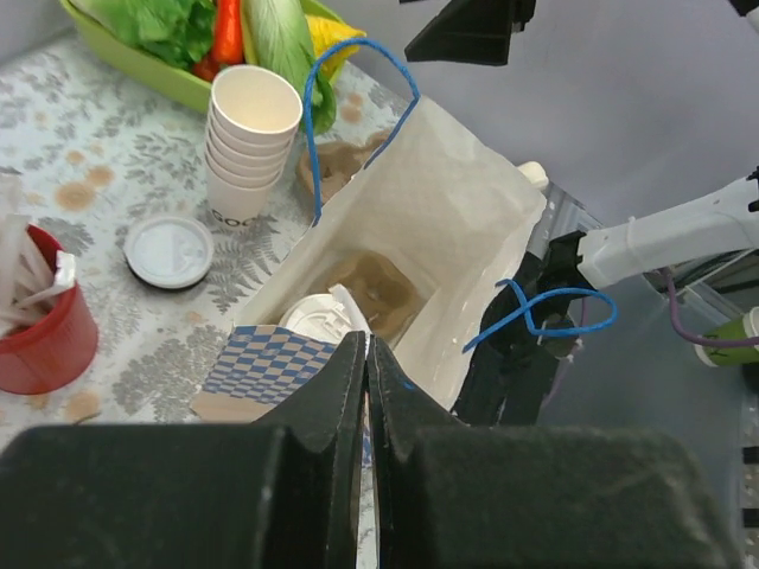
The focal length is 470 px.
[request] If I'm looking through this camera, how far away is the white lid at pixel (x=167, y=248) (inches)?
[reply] 20.8 inches
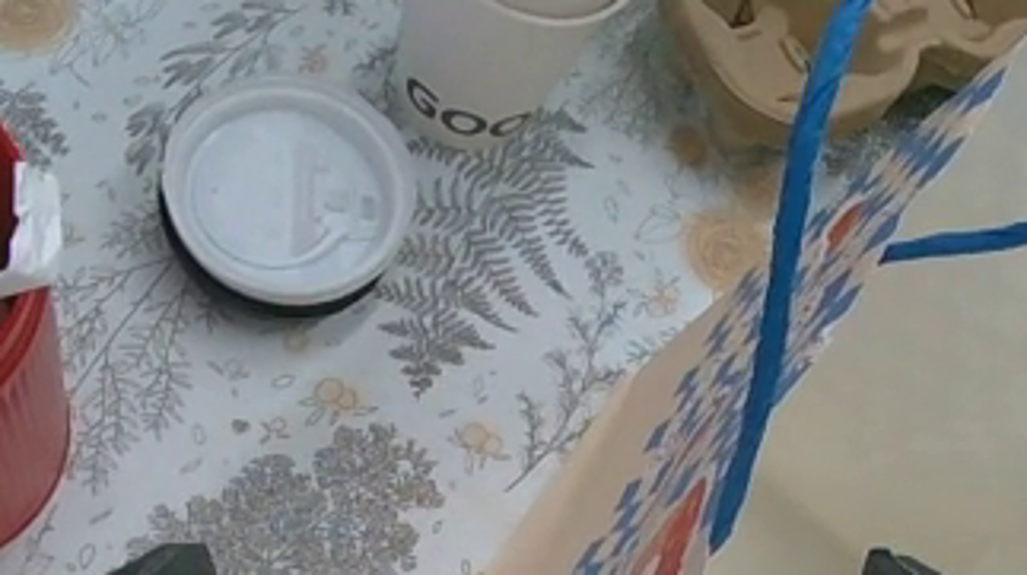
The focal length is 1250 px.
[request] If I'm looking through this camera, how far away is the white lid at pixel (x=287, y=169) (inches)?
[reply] 18.8 inches
